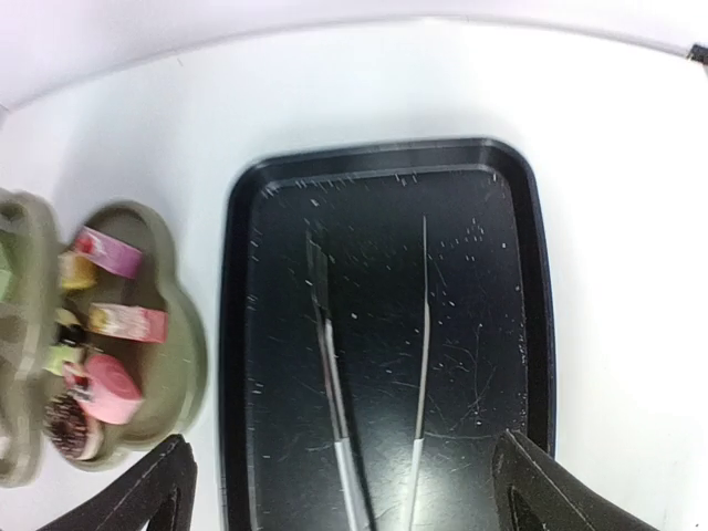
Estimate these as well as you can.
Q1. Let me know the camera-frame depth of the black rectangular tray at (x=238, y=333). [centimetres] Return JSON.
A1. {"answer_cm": 28.6}

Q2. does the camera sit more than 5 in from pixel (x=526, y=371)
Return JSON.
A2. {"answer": true}

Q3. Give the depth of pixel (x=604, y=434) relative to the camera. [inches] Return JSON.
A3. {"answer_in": 8.7}

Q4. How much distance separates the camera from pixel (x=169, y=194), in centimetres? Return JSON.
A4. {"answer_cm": 34.2}

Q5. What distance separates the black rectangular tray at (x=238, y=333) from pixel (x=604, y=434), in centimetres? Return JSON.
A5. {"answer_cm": 29.4}

